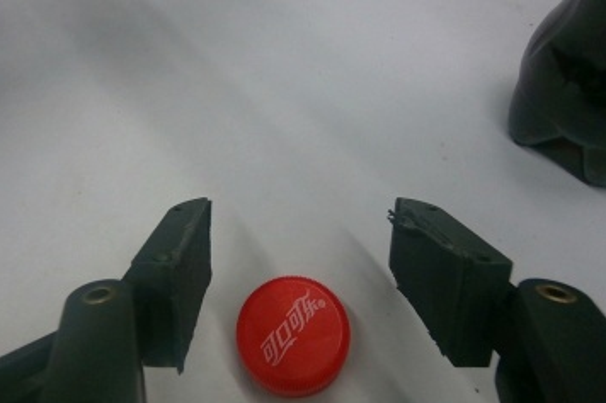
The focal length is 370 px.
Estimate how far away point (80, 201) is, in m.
0.136
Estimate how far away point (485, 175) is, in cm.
12.6
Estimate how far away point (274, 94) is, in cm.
15.6
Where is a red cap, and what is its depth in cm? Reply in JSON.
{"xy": [293, 334], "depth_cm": 9.6}
